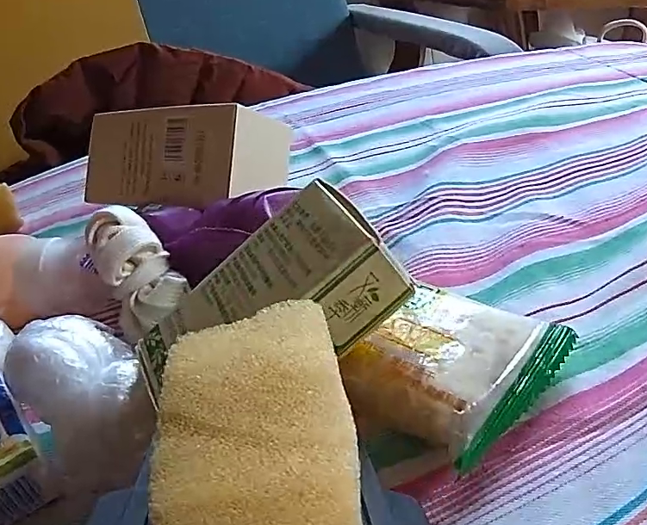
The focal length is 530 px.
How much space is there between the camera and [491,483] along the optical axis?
12.6 cm

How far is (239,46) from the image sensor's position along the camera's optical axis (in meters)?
0.901

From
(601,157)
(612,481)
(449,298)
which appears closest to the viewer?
(612,481)

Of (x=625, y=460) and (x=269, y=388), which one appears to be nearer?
(x=269, y=388)

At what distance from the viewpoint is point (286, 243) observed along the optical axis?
0.435 feet

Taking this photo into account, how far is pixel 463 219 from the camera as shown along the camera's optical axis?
0.797 feet

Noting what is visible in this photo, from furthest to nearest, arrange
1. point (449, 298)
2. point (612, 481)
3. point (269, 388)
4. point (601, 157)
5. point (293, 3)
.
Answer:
point (293, 3), point (601, 157), point (449, 298), point (612, 481), point (269, 388)

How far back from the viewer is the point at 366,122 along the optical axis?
1.218 feet

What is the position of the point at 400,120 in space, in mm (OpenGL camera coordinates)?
(56, 101, -366)

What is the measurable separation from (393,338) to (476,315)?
0.027 metres

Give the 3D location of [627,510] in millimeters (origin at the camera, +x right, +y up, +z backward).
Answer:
(81, -61, -109)

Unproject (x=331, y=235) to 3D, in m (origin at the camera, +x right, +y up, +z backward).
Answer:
(0.002, 0.007, -0.128)

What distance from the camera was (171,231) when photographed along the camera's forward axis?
0.684 feet

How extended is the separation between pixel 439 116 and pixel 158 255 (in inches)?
9.78

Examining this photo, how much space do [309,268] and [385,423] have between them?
0.051m

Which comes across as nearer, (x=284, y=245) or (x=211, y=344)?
(x=211, y=344)

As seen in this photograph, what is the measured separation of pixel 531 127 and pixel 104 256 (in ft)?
0.917

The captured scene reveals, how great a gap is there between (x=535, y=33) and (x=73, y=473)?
1.119 metres

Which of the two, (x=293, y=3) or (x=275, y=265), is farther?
(x=293, y=3)

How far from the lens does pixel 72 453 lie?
129mm

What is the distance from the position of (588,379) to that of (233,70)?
1.709ft

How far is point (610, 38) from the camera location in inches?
34.55

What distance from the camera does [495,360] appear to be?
0.137 m
